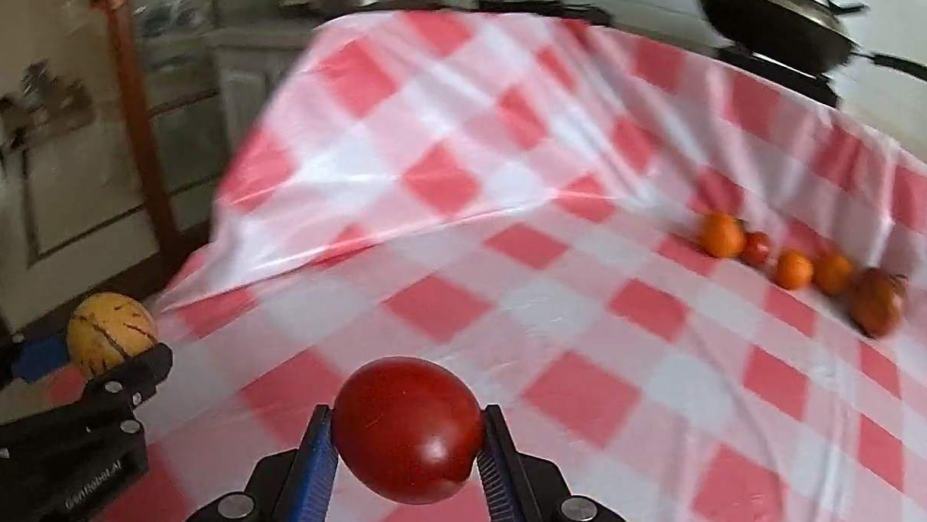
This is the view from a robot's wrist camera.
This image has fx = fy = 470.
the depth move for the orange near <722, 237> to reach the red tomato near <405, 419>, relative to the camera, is closer
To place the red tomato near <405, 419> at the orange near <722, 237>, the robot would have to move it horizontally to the right in the image.
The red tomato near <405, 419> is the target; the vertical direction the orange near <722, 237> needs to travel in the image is down.
